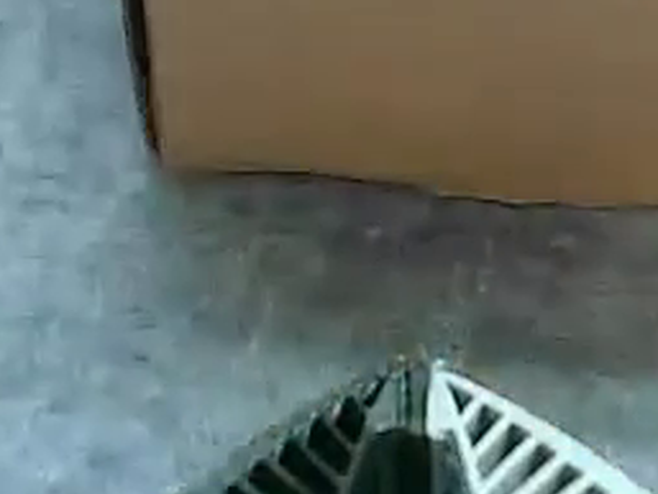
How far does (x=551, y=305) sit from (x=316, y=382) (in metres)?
0.042

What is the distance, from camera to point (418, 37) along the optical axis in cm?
16.3

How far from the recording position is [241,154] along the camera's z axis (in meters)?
0.191

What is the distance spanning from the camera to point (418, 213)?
0.638 ft

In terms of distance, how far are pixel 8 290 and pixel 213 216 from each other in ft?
0.107

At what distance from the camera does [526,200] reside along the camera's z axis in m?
0.200

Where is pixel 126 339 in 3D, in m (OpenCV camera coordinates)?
(-0.030, 0.014, 0.179)

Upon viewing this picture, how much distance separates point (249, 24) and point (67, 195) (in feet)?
0.149

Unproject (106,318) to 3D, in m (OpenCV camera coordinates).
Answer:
(-0.033, 0.011, 0.180)

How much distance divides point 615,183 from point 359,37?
2.29 inches

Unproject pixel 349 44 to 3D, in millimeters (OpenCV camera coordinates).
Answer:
(3, -29, 166)

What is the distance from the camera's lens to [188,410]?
176 millimetres

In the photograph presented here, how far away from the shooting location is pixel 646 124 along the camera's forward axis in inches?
7.13

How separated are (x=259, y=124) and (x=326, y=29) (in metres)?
0.025

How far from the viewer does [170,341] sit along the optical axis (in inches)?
7.08

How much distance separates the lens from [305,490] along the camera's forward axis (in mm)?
107

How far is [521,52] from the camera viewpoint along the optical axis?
0.543 feet
